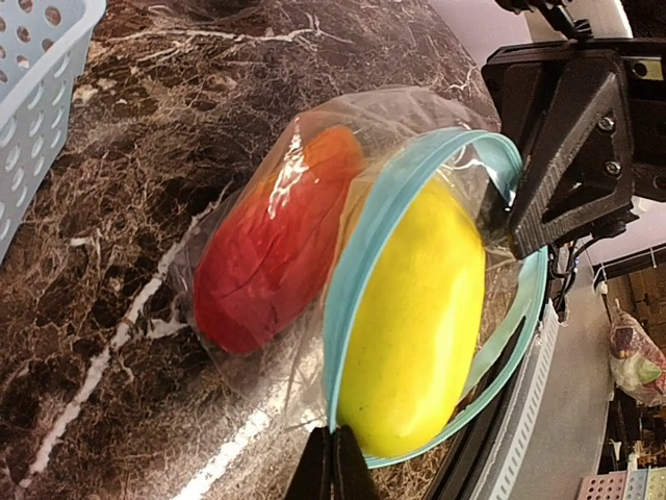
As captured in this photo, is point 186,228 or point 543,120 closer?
point 543,120

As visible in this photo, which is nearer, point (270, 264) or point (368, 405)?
point (368, 405)

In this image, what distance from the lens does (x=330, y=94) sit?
10.31 inches

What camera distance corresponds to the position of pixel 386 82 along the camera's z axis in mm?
319

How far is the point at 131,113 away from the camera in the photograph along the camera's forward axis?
0.534 ft

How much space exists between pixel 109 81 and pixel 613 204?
256 millimetres

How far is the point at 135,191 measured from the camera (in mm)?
156

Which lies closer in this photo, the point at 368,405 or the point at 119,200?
the point at 368,405

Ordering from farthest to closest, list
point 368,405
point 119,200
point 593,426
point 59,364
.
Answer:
point 593,426, point 119,200, point 59,364, point 368,405

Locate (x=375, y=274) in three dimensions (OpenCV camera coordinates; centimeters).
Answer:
(1.4, 0.6, 9.7)

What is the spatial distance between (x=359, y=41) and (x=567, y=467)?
0.604 m

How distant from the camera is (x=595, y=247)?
638 mm

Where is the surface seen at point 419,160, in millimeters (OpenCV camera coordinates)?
(25, -23, 88)

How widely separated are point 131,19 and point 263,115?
0.114 meters

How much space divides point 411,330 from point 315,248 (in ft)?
0.200

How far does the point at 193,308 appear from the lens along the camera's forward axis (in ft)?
0.520

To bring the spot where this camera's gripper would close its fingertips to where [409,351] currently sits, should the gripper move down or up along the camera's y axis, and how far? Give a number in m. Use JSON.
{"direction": "up", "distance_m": 0.027}

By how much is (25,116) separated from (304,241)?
0.367ft

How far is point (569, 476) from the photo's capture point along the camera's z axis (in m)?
0.360

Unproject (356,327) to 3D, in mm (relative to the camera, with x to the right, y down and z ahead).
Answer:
(9, 21, 96)

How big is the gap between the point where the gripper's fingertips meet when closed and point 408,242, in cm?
6.0

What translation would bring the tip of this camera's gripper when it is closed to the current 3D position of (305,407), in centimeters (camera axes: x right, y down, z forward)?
(-1.2, 2.8, 8.4)

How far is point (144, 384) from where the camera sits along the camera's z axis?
135 millimetres

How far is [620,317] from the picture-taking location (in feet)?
2.069

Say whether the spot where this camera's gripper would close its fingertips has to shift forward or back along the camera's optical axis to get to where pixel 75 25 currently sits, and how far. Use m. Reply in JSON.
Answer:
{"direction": "back", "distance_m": 0.019}

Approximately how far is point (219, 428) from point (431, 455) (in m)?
0.157

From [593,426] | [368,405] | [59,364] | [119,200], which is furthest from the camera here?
[593,426]
